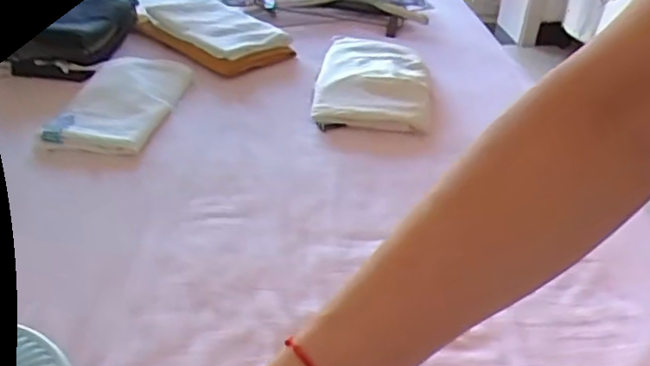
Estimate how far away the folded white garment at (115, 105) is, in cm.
90.4
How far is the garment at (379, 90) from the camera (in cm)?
100.6
